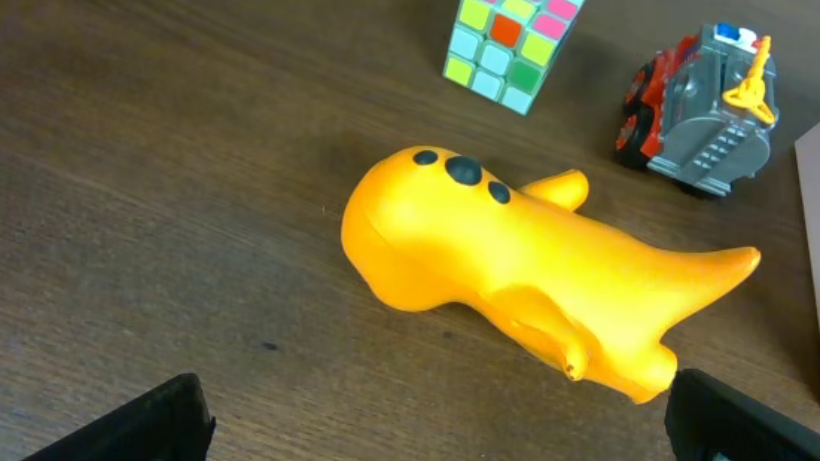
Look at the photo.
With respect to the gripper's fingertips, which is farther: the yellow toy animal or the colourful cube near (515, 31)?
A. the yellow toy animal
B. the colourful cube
B
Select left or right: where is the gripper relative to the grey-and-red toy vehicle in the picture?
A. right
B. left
B
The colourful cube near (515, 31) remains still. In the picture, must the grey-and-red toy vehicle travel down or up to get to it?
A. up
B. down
A
